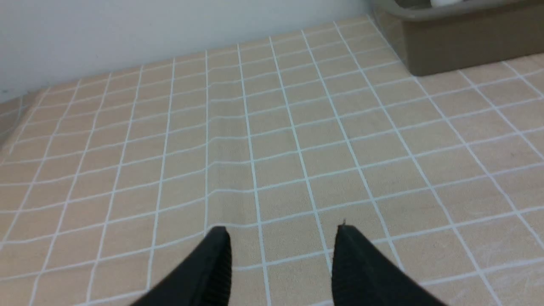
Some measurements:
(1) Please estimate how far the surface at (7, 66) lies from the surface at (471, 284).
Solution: 25.4 inches
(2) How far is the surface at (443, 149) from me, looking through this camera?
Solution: 13.6 inches
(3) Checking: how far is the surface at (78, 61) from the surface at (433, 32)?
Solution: 19.2 inches
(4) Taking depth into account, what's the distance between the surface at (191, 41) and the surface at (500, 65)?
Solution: 16.0 inches
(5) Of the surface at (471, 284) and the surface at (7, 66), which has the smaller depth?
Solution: The surface at (471, 284)
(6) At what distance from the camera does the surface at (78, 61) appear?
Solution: 22.6 inches
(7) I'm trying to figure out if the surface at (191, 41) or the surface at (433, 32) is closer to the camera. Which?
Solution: The surface at (433, 32)
